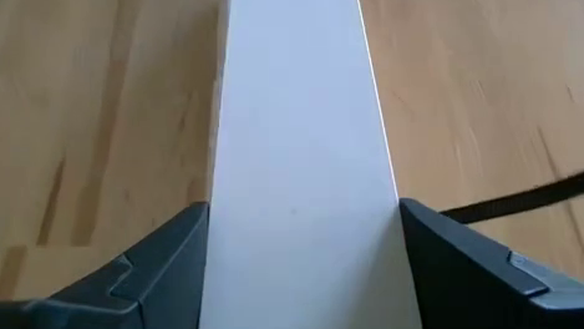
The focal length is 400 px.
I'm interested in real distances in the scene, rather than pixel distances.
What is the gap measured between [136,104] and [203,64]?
44mm

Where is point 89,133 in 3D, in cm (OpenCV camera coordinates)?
(-11.0, -1.6, 21.1)

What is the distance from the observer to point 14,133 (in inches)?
8.37

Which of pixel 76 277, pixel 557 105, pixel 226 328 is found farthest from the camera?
pixel 557 105

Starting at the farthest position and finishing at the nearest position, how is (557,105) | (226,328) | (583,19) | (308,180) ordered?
(583,19), (557,105), (308,180), (226,328)

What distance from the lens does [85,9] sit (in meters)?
0.249

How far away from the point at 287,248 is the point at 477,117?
6.10 inches

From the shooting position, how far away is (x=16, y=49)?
23.7 cm

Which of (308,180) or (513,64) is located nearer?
(308,180)

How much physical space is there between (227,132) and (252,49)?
0.108 feet

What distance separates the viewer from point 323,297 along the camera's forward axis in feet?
0.291

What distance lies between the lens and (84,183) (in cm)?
19.9

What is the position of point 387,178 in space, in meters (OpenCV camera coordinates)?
(0.024, 0.004, 0.106)

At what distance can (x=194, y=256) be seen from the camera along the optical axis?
8.2 centimetres

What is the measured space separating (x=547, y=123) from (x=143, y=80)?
214mm

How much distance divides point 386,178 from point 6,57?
0.811 feet

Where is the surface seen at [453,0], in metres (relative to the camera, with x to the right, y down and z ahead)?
(0.096, -0.097, 0.242)

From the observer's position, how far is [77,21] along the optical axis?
0.245 metres

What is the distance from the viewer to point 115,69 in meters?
0.229

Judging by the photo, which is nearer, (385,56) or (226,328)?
(226,328)

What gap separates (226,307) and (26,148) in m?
0.182

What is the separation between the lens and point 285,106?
11.7 centimetres

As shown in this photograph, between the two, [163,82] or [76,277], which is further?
[163,82]
